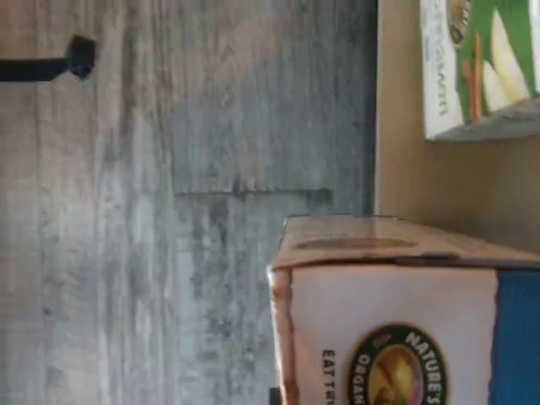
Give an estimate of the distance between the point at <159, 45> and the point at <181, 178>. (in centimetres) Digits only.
11.2
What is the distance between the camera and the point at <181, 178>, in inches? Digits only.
16.7
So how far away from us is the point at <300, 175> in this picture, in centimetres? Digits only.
42.0
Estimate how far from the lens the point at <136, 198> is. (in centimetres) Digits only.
42.8
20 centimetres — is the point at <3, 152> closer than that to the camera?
No
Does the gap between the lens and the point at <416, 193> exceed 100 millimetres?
Yes
